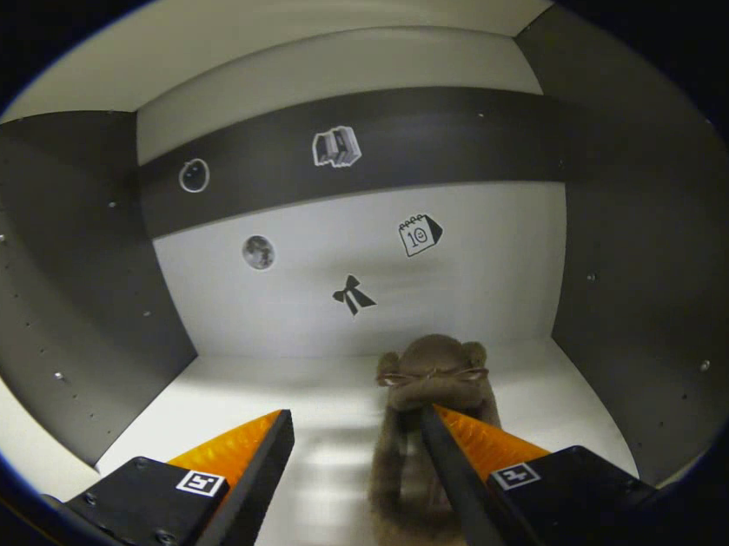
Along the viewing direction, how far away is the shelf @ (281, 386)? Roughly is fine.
27 cm

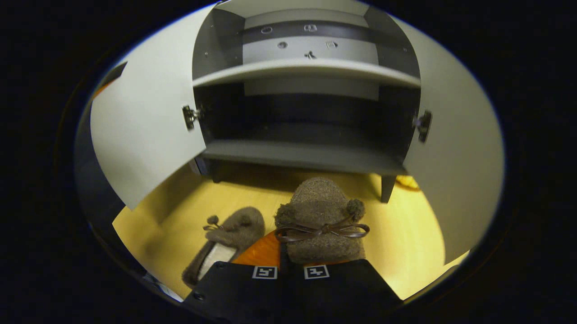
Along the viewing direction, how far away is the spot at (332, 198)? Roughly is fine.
15 cm

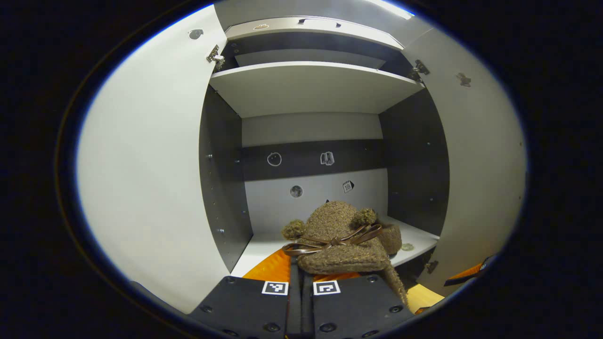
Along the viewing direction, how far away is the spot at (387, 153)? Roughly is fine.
47 cm

